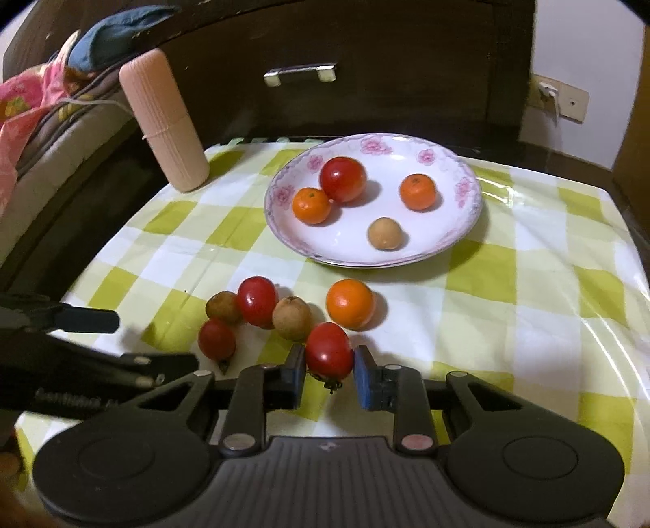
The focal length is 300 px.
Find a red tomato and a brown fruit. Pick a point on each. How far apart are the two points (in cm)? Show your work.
Red tomato: at (329, 350), depth ~ 13.8 cm
Brown fruit: at (291, 324), depth ~ 19.3 cm
Offset across the image ~ 2.4 cm
Depth offset = 19.3 - 13.8 = 5.5 cm
Total distance = sqrt(offset across the image**2 + depth offset**2) = sqrt(2.4**2 + 5.5**2) = 6.0 cm
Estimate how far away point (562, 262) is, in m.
0.19
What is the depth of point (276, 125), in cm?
39.5
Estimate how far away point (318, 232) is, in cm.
25.5
